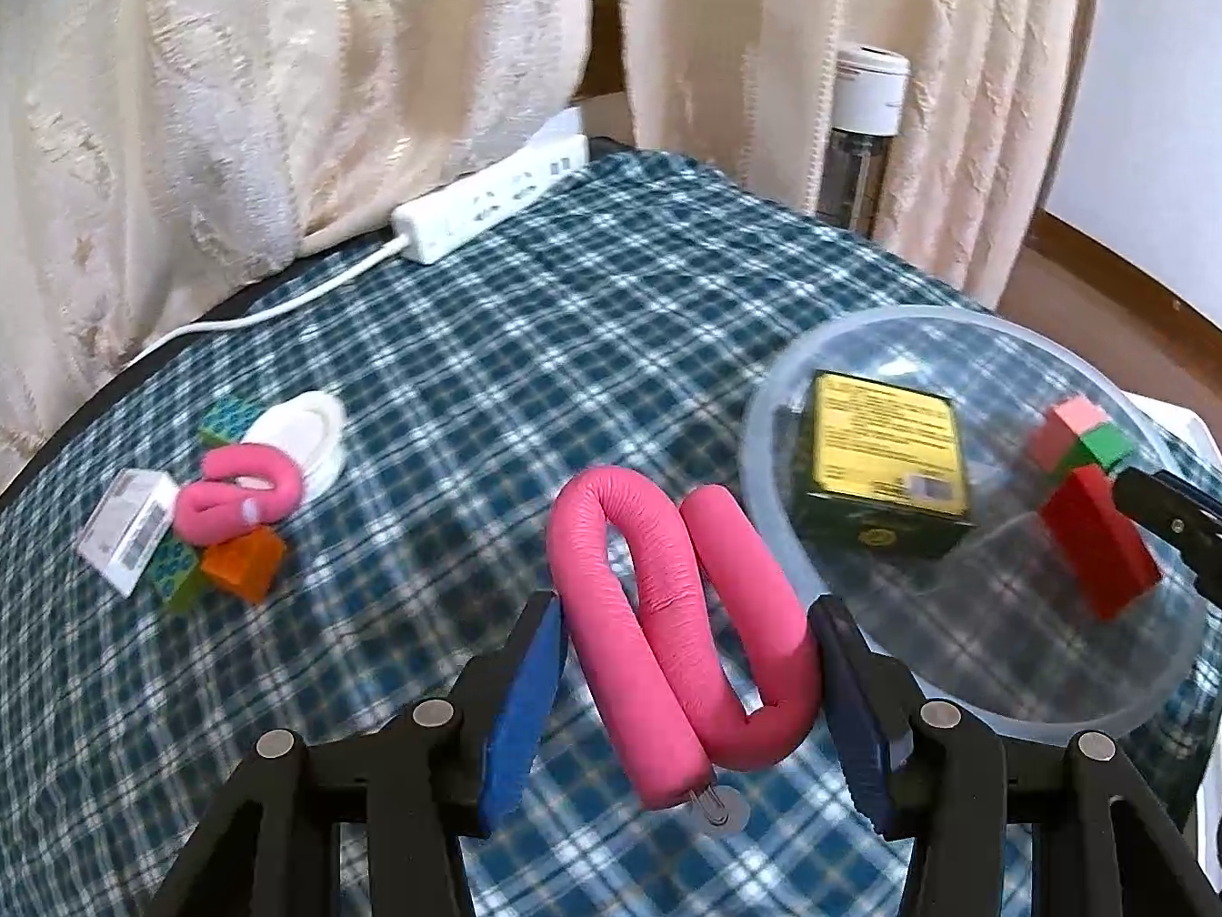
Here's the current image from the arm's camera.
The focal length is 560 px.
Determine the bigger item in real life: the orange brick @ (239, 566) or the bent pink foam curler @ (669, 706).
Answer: bent pink foam curler
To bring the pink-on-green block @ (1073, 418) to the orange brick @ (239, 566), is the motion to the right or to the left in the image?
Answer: left
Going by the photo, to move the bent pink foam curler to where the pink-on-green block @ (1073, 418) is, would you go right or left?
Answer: right
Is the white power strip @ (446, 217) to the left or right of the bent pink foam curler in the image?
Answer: left
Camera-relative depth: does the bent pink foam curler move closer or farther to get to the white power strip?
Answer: farther
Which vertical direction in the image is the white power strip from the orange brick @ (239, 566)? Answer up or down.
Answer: up
